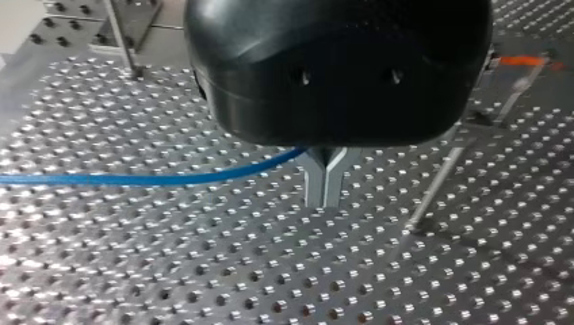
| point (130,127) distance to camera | 381 mm |
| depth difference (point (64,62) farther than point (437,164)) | 58 mm |
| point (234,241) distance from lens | 317 mm |
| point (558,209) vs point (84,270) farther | Point (558,209) |
